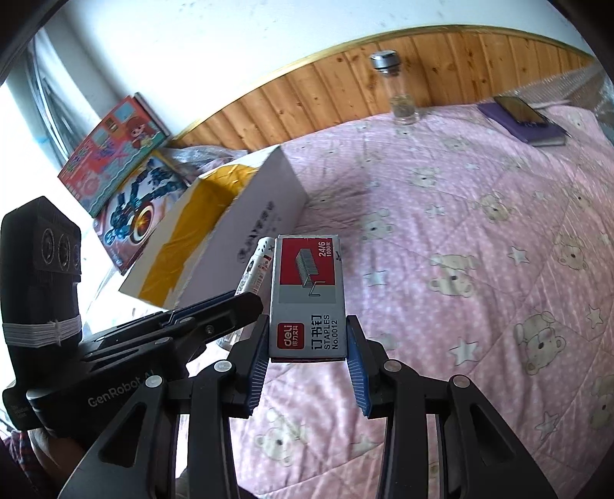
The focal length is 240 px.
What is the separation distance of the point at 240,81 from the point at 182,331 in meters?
0.761

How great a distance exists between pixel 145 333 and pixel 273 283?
10.0cm

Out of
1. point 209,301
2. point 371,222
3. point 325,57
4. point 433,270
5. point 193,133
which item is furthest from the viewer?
point 193,133

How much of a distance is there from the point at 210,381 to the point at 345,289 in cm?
21.9

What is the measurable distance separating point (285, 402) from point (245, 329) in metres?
0.124

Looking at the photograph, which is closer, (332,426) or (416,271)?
(332,426)

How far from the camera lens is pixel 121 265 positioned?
26.75 inches

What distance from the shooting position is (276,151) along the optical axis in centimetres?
34.2

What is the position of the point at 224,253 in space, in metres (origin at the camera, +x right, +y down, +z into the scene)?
(-0.093, -0.008, 0.255)

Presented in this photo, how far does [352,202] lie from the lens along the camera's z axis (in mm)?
365

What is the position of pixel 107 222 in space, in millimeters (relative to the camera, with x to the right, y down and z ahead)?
(-806, -151, 693)

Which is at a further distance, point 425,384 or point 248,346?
point 248,346

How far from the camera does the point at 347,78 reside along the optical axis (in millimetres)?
483

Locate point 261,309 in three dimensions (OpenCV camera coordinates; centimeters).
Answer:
(-2.8, 3.0, 14.1)

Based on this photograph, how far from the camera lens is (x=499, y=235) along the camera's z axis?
0.688ft

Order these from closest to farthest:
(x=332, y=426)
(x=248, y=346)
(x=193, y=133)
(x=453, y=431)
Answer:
(x=453, y=431) < (x=248, y=346) < (x=332, y=426) < (x=193, y=133)

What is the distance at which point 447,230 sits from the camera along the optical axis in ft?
0.828

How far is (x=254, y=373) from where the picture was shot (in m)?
0.079

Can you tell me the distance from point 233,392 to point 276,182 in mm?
318

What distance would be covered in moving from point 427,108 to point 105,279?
149.6 centimetres

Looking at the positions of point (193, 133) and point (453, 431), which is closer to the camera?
point (453, 431)

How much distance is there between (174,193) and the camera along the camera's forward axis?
0.746 meters

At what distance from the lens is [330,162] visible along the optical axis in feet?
1.569
